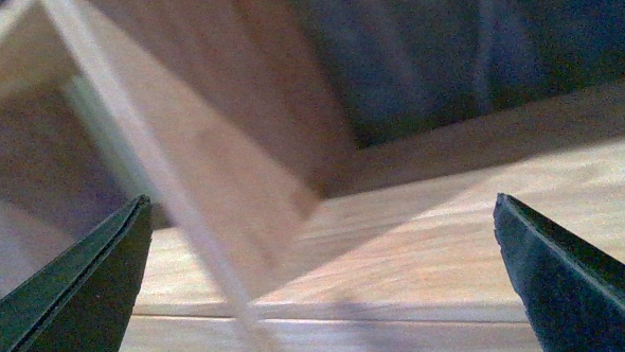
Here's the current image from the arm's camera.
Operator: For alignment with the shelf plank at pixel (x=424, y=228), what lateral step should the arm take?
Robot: Right: 122 millimetres.
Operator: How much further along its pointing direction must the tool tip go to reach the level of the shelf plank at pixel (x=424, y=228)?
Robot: 217 millimetres.
